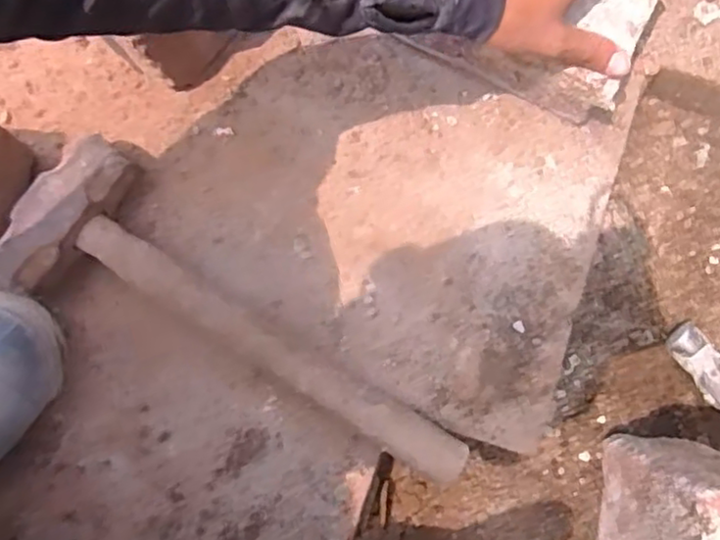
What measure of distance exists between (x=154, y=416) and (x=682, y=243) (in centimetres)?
43.1

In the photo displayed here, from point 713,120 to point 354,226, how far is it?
0.33m

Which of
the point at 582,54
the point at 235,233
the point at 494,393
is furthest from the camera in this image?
the point at 235,233

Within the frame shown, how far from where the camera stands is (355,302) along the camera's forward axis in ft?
1.65

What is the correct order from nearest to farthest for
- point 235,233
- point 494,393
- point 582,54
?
point 582,54 → point 494,393 → point 235,233

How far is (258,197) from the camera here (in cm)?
53.0

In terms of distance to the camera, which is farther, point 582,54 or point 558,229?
point 558,229

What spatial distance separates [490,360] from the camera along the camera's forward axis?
48.3cm

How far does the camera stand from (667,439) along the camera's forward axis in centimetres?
51.1

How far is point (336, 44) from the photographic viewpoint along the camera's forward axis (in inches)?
21.26

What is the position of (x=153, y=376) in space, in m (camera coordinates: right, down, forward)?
(-0.143, 0.075, 0.520)

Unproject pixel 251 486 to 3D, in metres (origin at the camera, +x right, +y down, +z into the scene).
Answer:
(-0.071, 0.149, 0.496)

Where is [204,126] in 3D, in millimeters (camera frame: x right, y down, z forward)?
(-116, -112, 545)

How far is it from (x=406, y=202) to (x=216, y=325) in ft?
0.53

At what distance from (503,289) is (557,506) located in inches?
7.40

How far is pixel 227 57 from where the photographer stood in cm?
55.1

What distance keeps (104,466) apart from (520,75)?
402mm

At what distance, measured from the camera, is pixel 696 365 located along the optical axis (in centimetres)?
51.2

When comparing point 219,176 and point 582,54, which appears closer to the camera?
point 582,54

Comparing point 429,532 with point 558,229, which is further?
point 429,532

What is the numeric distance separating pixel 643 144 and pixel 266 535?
1.408ft

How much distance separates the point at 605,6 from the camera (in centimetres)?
42.9

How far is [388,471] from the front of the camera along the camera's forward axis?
543 mm
